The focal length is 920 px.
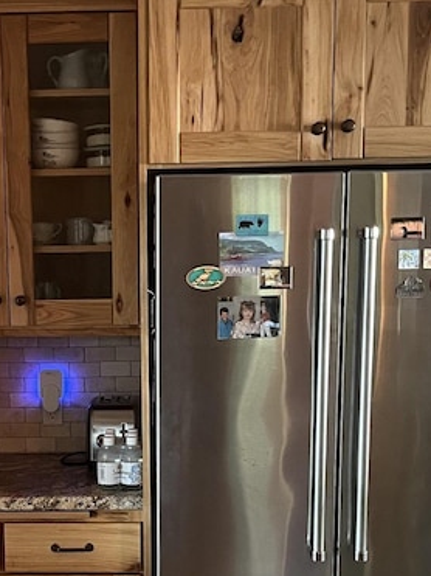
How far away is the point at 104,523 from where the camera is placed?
2545 mm

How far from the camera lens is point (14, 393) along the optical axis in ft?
10.1

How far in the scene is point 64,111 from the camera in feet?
9.39

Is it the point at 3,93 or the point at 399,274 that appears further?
the point at 3,93

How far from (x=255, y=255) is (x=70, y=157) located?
31.3 inches

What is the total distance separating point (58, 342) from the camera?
3.10m

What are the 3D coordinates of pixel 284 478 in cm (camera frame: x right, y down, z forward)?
(18, 49, 235)

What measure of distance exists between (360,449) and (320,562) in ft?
1.05

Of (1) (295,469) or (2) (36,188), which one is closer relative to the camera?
(1) (295,469)

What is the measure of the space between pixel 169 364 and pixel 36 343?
88 centimetres

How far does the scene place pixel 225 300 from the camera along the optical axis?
236cm

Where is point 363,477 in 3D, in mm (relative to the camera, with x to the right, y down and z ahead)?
(378, 483, 2343)

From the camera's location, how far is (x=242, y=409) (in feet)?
7.73

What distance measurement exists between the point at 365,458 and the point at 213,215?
2.38ft

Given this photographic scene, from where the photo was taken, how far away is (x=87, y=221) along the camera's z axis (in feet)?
9.36

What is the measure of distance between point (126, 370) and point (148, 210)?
798 mm

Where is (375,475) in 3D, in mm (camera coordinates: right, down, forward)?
(411, 482, 2358)

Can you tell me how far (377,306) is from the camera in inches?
92.6

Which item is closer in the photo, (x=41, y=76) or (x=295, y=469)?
(x=295, y=469)

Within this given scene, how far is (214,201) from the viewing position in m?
2.36

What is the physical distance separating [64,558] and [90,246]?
3.11 ft
